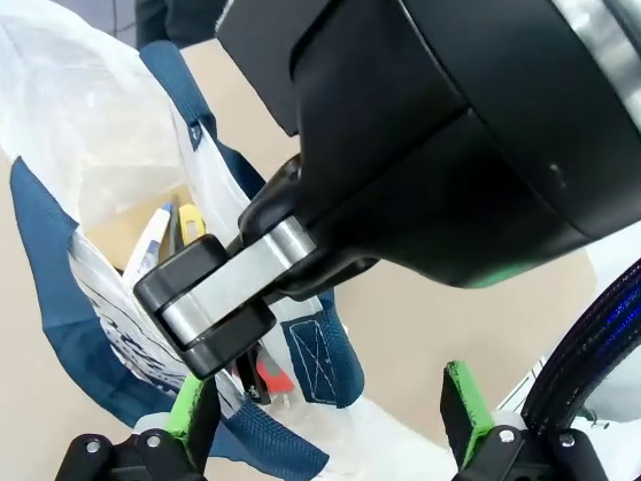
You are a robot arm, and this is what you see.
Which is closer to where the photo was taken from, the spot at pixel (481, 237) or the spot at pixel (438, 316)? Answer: The spot at pixel (481, 237), I think.
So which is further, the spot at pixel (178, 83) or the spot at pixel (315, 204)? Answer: That would be the spot at pixel (178, 83).
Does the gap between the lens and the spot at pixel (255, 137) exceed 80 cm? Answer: no
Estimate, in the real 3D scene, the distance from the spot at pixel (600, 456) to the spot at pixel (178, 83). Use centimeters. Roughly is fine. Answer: About 74 cm apart.
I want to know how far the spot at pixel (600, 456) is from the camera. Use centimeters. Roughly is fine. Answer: Looks like 50 cm.
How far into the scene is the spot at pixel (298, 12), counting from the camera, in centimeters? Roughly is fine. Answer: 7 cm, roughly.
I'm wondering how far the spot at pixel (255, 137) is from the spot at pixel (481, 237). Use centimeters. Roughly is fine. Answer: My estimate is 42 cm.
